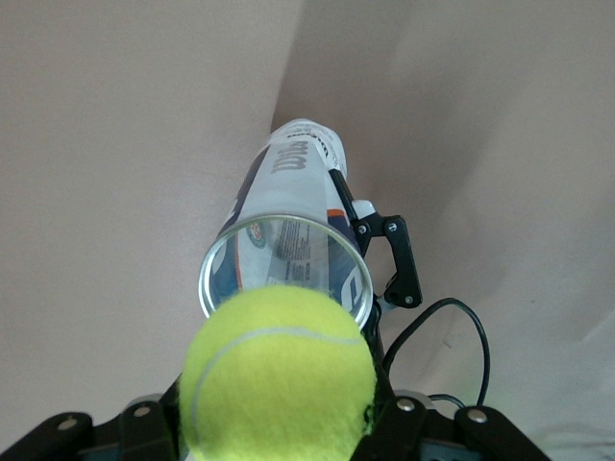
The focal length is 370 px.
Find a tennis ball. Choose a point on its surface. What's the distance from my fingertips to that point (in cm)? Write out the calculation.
Where the fingertips would meet: at (285, 367), depth ≈ 16.4 cm
Tennis ball: at (279, 378), depth ≈ 10.5 cm
Ahead = object depth - fingertip depth = 10.5 - 16.4 = -5.9 cm
Right of the fingertips ≈ 0.2 cm
Down from the fingertips ≈ -1.8 cm
Total distance = √(ahead² + right² + down²) = √((-5.9)² + 0.2² + (-1.8)²) = 6.2 cm
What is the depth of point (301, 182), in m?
0.170
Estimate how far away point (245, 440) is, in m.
0.103
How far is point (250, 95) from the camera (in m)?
0.315
